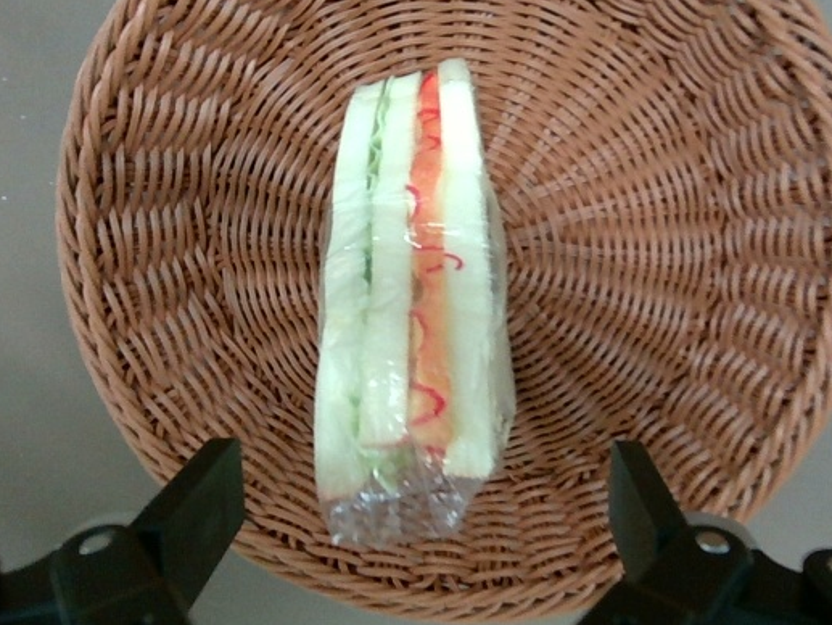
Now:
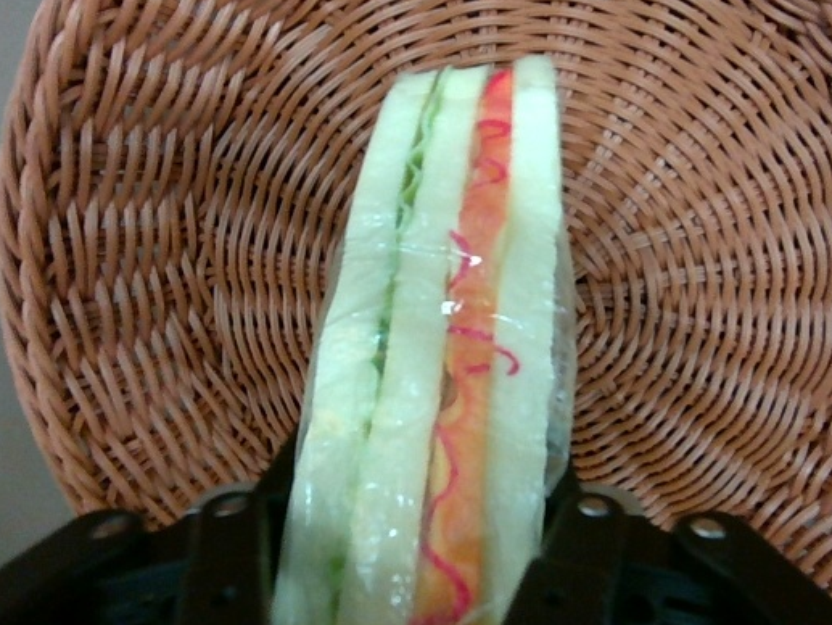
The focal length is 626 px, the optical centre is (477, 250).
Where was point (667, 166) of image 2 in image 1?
[552, 134]
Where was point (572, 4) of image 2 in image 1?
[468, 23]
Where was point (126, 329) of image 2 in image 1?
[158, 305]
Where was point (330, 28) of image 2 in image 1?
[292, 60]
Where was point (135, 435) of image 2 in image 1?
[173, 387]
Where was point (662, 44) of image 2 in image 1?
[538, 45]
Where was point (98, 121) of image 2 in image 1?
[127, 145]
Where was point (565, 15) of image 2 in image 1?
[464, 31]
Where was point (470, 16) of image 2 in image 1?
[395, 40]
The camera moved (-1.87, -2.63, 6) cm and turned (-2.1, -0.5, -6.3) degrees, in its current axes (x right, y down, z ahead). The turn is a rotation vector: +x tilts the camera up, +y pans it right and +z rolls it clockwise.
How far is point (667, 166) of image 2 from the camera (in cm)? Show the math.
Same point in image 1: (552, 134)
Lens distortion: small
Without the rotation = (552, 134) rotated by (2.1, 0.5, 6.3) degrees = (572, 119)
Parallax in x = 572 - 667 = -95 px
Pixels from centre = 572 - 477 = 95 px
Depth = (focal length · move right - pixels from centre · move ahead) / parallax = (626 · (-1.87) - 95 · 6) / (-95) = (-1170.62 - 570) / (-95) = -1740.62 / (-95) = 18.3 cm
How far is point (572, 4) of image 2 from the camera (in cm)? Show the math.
Same point in image 1: (468, 23)
Lens distortion: small
Without the rotation = (468, 23) rotated by (2.1, 0.5, 6.3) degrees = (500, -3)
Parallax in x = 500 - 572 = -72 px
Pixels from centre = 500 - 477 = 23 px
Depth = (focal length · move right - pixels from centre · move ahead) / parallax = (626 · (-1.87) - 23 · 6) / (-72) = (-1170.62 - 138) / (-72) = -1308.62 / (-72) = 18.2 cm
